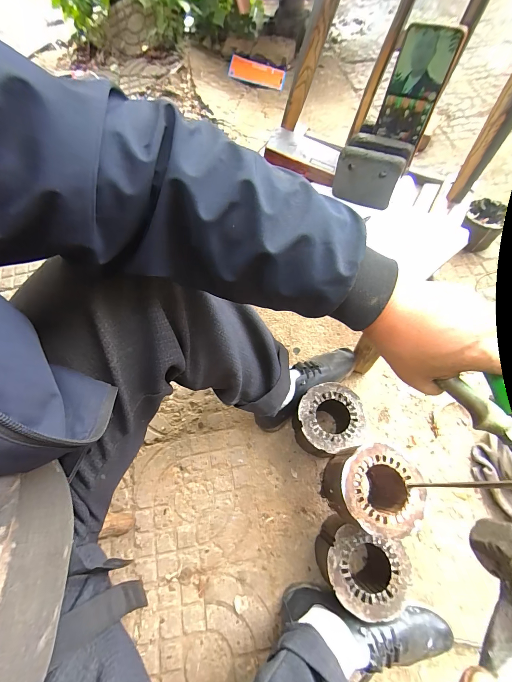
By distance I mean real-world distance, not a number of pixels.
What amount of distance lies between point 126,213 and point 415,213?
0.489 meters

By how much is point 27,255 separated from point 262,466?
56.8 cm

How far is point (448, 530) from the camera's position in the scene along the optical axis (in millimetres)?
583

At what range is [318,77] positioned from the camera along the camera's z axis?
1.314 m

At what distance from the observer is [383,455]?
44.8 cm

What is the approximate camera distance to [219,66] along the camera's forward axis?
4.044 ft

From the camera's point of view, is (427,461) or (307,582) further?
(427,461)

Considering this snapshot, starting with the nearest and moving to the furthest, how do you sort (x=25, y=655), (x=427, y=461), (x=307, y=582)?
(x=25, y=655)
(x=307, y=582)
(x=427, y=461)

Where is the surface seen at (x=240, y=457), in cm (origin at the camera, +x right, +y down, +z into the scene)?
(-3.4, 25.4, 63.6)

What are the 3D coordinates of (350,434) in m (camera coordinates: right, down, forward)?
(0.177, 0.175, 0.547)

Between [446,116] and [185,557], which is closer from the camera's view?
[185,557]

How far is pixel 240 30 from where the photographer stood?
3.993ft

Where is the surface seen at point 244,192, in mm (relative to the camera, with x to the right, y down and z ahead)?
(-8, -108, 212)

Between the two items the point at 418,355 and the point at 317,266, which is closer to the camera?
the point at 317,266

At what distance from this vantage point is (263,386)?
0.516 meters

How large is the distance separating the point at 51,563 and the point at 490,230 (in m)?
1.091

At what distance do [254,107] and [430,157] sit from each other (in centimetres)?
70.9

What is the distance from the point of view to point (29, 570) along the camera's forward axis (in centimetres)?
21.1

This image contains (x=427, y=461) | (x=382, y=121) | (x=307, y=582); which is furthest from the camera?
(x=427, y=461)

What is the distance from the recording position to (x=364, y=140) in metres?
0.484

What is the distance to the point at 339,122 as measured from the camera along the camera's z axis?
118.8 centimetres

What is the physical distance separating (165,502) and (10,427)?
1.767 ft

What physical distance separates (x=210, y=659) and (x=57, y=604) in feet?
1.417
